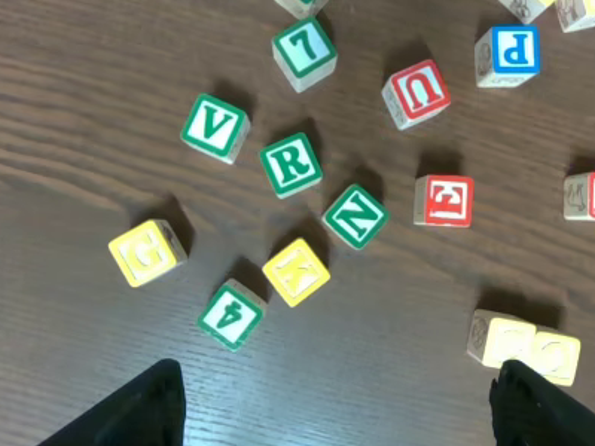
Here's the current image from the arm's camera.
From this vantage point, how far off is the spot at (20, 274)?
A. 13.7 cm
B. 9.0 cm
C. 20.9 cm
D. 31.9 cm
D
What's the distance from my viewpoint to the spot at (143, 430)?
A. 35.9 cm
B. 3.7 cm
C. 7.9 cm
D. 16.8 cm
C
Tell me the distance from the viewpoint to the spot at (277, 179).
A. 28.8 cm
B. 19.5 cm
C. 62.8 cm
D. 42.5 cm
A
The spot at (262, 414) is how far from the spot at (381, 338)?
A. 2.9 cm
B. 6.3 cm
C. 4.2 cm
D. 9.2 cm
D
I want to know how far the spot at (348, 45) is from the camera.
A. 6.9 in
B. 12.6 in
B
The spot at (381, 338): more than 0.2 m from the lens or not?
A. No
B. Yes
B
